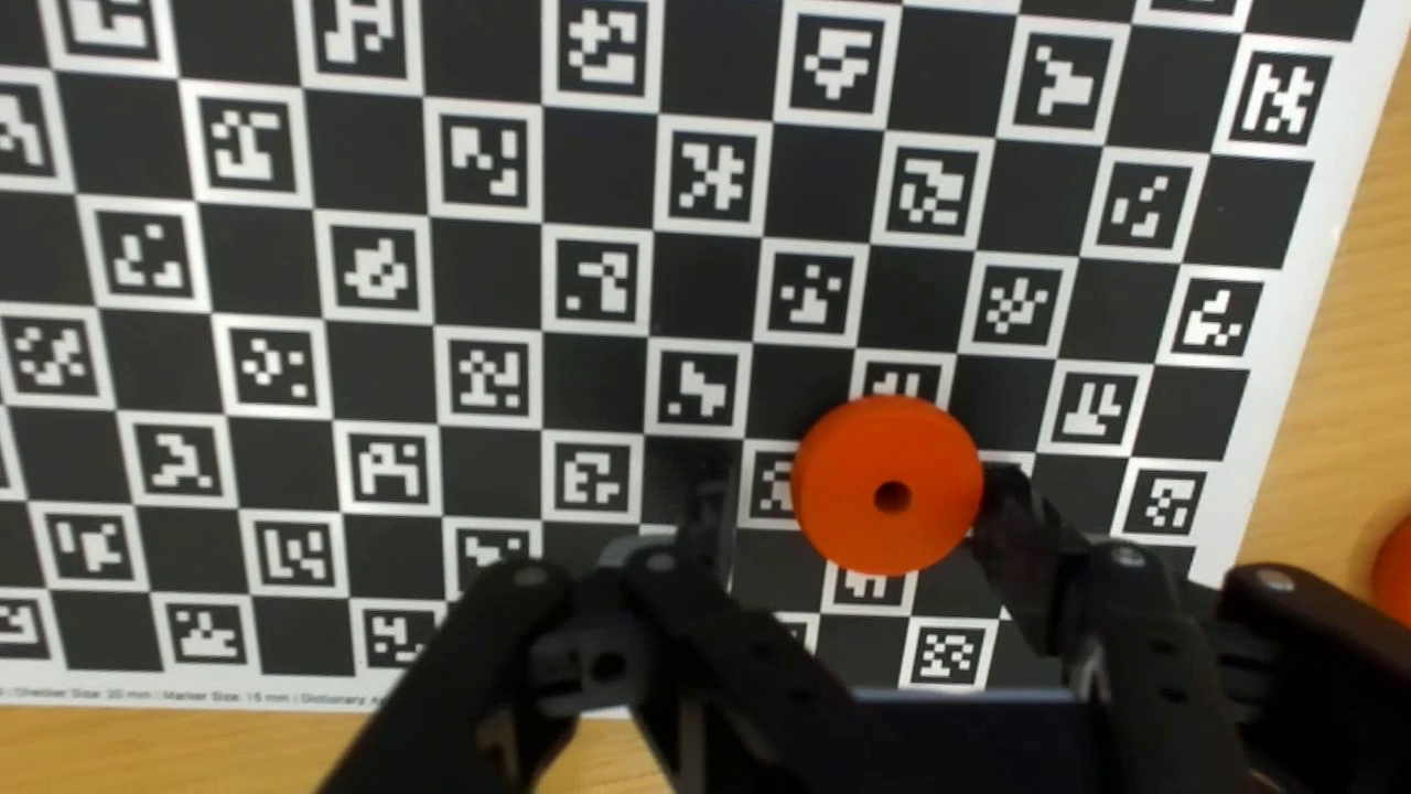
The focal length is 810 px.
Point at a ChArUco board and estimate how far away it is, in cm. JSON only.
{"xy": [265, 365], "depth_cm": 15.2}
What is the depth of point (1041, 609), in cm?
13.3
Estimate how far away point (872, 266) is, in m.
0.151
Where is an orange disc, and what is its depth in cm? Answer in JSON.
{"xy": [882, 470], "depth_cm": 15.4}
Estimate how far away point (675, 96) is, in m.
0.139
